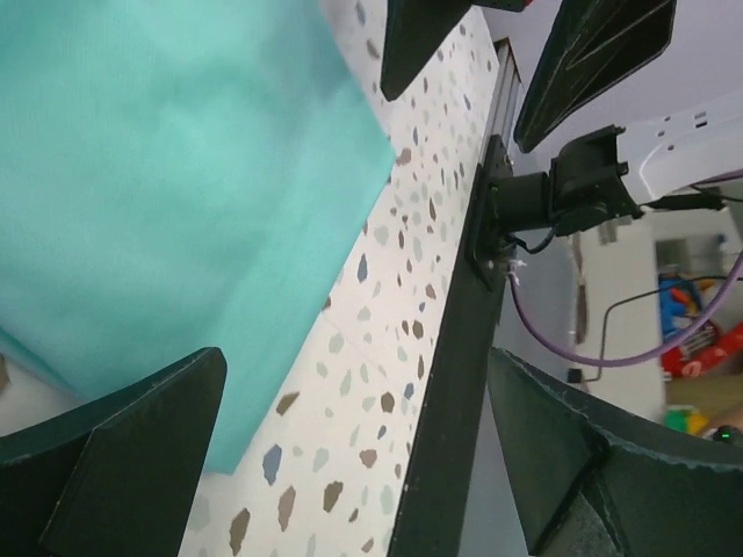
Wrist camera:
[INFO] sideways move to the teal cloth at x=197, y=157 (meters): left 0.07
